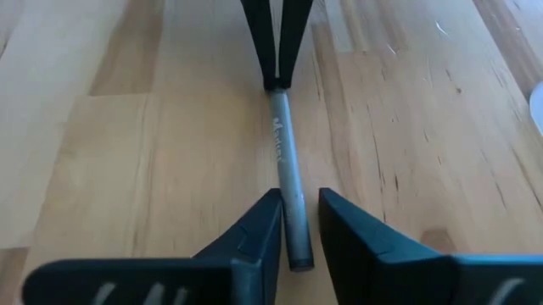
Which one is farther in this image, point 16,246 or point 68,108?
point 68,108

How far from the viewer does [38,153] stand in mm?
108

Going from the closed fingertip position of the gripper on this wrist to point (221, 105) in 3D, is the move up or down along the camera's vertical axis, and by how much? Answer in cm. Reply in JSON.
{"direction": "up", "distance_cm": 3.9}

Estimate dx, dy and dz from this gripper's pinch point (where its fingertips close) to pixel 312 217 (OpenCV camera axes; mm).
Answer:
(3, 4, -10)

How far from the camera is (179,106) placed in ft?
0.38

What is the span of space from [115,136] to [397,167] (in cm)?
11.3

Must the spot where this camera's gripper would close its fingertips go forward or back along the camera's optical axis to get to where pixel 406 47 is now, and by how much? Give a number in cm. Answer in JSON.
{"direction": "forward", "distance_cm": 2.0}

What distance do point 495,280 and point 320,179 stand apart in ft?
0.23

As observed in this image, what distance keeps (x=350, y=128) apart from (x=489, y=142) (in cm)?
5.6

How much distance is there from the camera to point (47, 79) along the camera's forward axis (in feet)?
0.40

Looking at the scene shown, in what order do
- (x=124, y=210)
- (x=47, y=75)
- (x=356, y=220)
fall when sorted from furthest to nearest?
(x=47, y=75)
(x=124, y=210)
(x=356, y=220)

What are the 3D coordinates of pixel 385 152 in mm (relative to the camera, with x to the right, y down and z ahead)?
(43, -1, 109)

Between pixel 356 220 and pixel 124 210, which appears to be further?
pixel 124 210

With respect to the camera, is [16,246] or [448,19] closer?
[16,246]

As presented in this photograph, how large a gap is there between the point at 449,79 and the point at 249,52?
91 mm

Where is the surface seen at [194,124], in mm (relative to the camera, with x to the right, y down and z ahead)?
(-33, -12, 113)

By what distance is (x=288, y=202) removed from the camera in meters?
0.09

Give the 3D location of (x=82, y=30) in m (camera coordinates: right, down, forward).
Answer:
(-0.094, -0.061, 0.133)

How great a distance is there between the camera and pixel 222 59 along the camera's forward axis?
0.13 meters

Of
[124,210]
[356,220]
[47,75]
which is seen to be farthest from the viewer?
[47,75]

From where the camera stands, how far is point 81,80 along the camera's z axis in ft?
0.40

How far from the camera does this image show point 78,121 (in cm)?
11.3

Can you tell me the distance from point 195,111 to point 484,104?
0.12 meters

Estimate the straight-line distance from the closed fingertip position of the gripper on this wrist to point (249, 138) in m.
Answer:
0.03

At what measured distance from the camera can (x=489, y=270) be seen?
0.04 metres

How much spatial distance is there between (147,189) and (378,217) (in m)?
0.09

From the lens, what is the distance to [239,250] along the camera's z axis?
61 mm
